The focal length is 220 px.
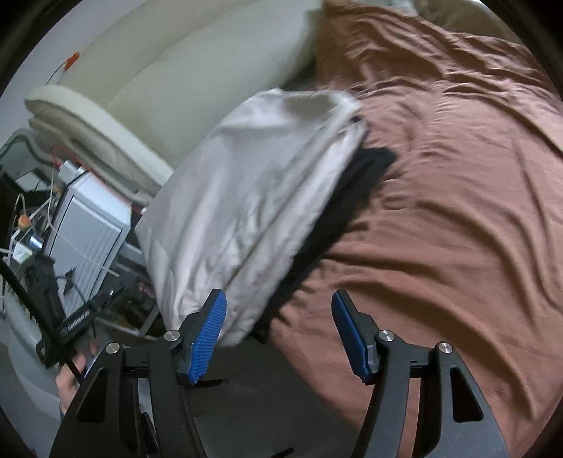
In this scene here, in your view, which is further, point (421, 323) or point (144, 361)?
point (421, 323)

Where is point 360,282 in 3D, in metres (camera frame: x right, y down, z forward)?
(0.076, 0.043, 0.199)

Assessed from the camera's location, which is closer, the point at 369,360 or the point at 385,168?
the point at 369,360

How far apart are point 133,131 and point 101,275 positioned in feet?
1.375

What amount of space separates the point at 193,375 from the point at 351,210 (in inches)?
9.34

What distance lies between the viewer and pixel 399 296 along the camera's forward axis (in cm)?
16.8

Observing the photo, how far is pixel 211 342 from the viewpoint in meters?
0.088

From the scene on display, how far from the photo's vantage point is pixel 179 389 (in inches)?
1.94

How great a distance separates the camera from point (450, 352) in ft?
0.181

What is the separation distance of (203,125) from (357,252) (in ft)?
1.933

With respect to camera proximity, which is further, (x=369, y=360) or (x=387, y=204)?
(x=387, y=204)

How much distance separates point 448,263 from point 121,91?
821 millimetres

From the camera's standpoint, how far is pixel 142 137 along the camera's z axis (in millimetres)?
486

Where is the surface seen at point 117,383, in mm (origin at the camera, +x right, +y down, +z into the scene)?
(-52, 47, 44)

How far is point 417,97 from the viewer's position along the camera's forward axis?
0.306m

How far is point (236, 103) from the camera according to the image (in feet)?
1.998

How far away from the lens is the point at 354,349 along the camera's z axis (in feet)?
0.241
